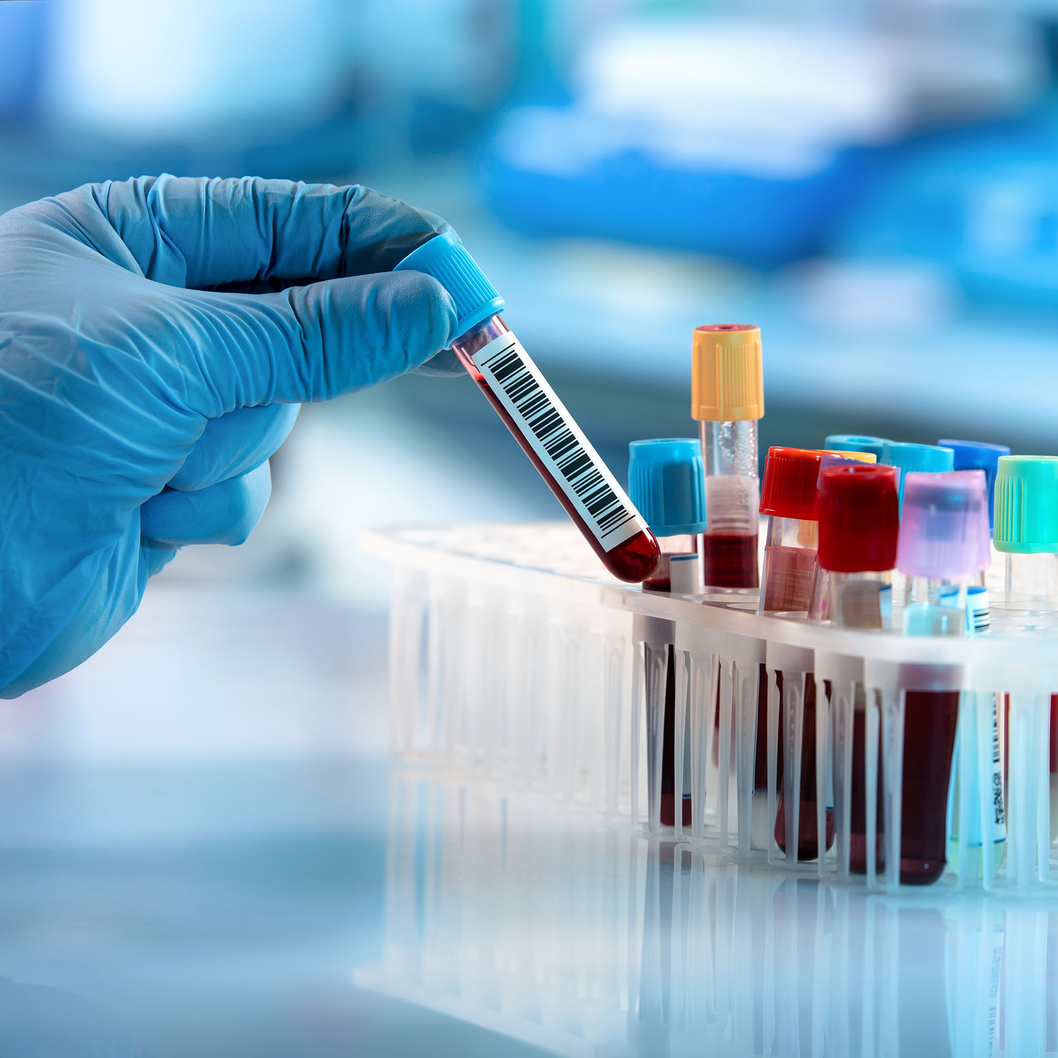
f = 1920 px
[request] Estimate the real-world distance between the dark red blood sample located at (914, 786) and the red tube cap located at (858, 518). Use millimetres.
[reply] Close to 51 mm.
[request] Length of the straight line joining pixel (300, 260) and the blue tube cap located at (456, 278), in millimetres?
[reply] The distance is about 41 mm.
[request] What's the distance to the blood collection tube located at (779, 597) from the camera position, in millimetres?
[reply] About 375 mm from the camera.
